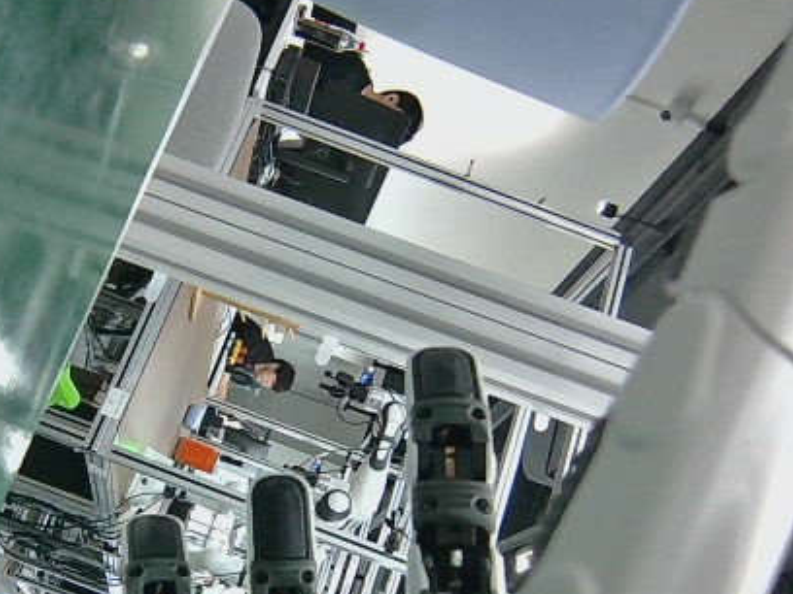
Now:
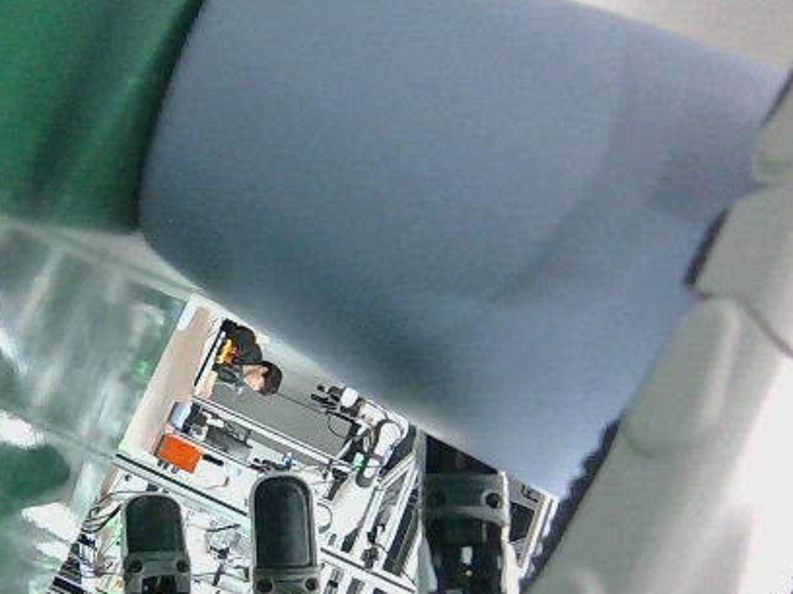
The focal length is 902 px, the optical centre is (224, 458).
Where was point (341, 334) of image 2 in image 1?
moved
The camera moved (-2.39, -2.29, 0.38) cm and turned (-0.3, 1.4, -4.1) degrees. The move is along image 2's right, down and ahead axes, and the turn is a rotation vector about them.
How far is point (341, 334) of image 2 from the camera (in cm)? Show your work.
In image 1: it moved, so can't triangulate
Estimated depth ≈ 12.9 cm
